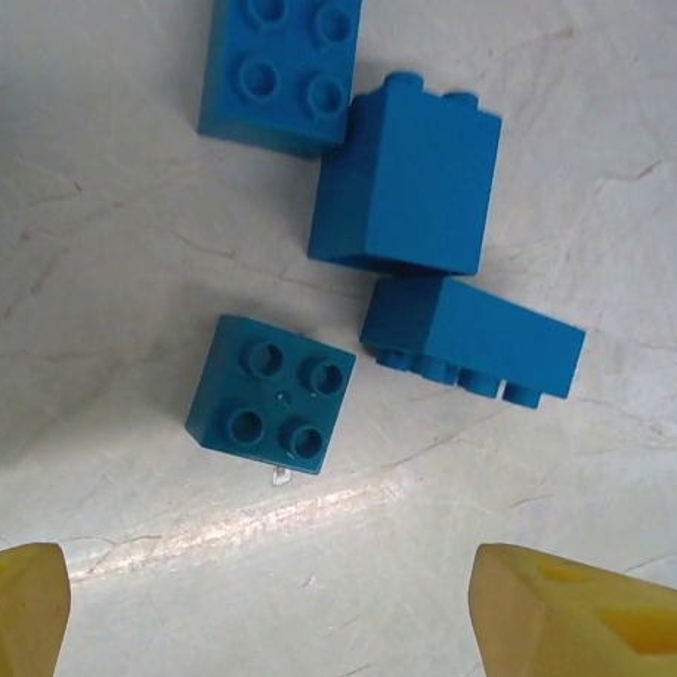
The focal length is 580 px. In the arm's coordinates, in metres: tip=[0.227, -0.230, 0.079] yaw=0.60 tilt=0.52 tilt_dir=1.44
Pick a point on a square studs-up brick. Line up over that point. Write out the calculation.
Square studs-up brick: at (272, 393)
Where the gripper would land: (180, 475)
Gap right in the image ≈ 0.019 m
Gap up in the image ≈ 0.024 m
Image right, in the arm's axes = (cos(yaw), sin(yaw)) = (cos(0.60), sin(0.60)) = (0.825, 0.565)
Image up, in the arm's axes = (-sin(yaw), cos(yaw)) = (-0.565, 0.825)
Move = gap right * image right + gap up * image up = 0.019 * (0.825, 0.565) + 0.024 * (-0.565, 0.825) = (0.002, 0.031) m
Goal = tip + move = (0.227, -0.230) + (0.002, 0.031) = (0.229, -0.199) m
Distance to move = sqrt(0.002^2 + 0.031^2) = 0.031 m
Already lined up (within 0.02 m)? 0.031 >= 0.02, so no
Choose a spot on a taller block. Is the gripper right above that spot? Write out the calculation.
Taller block: at (407, 175)
Where the gripper would land: (180, 475)
Gap right in the image ≈ 0.045 m
Gap up in the image ≈ 0.073 m
Image right, in the arm's axes = (cos(yaw), sin(yaw)) = (cos(0.60), sin(0.60)) = (0.825, 0.565)
Image up, in the arm's axes = (-sin(yaw), cos(yaw)) = (-0.565, 0.825)
Move = gap right * image right + gap up * image up = 0.045 * (0.825, 0.565) + 0.073 * (-0.565, 0.825) = (-0.004, 0.086) m
Goal = tip + move = (0.227, -0.230) + (-0.004, 0.086) = (0.223, -0.144) m
Distance to move = sqrt((-0.004)^2 + 0.086^2) = 0.086 m
Lined up (within 0.02 m)? 0.086 >= 0.02, so no
